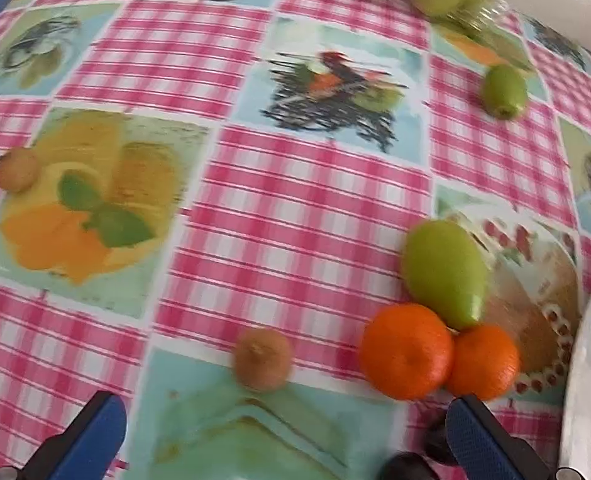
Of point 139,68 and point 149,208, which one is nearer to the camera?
point 149,208

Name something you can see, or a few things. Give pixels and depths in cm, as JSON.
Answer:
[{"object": "kiwi", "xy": [263, 359], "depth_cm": 14.2}, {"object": "green mango", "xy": [446, 274], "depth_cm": 15.6}, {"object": "loose green fruit", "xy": [505, 90], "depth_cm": 22.7}]

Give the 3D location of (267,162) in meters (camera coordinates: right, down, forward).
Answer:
(-0.015, -0.042, 0.206)

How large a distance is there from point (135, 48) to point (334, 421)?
0.877 feet

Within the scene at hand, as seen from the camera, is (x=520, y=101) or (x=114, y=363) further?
(x=520, y=101)

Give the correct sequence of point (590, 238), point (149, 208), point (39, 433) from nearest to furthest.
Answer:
point (39, 433) → point (149, 208) → point (590, 238)

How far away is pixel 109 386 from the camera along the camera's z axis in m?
0.147

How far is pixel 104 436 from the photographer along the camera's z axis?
82 millimetres

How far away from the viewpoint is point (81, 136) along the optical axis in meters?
0.201

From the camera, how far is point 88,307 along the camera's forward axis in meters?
0.161

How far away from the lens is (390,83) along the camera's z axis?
9.74 inches

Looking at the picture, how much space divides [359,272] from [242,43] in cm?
18.0

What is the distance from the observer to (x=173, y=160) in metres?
0.200

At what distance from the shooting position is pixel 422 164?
220 millimetres

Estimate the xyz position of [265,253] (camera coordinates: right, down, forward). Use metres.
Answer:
(-0.014, 0.006, 0.184)

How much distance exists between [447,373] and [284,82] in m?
0.193

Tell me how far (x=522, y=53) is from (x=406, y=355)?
0.342 metres

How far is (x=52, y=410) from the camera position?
0.138 m
